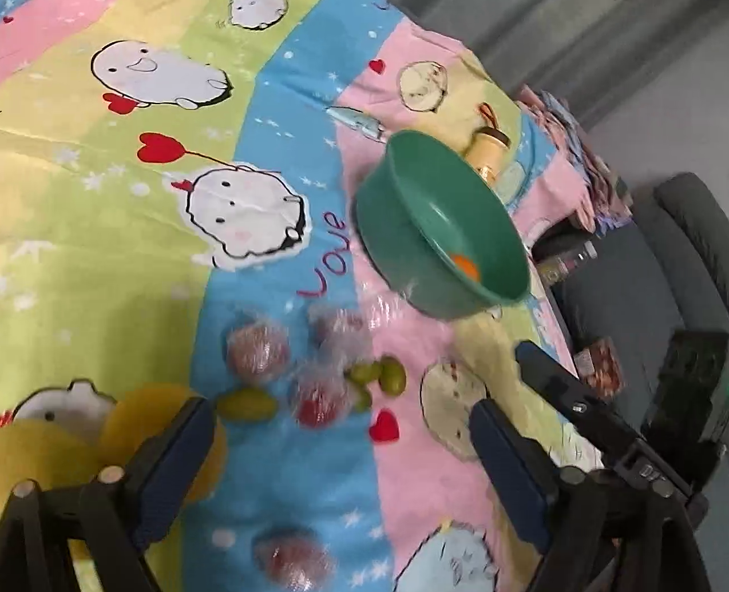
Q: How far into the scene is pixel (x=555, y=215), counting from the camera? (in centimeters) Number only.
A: 72.9
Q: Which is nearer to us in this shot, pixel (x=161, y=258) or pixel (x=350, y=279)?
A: pixel (x=161, y=258)
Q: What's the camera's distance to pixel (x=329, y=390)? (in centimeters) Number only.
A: 18.0
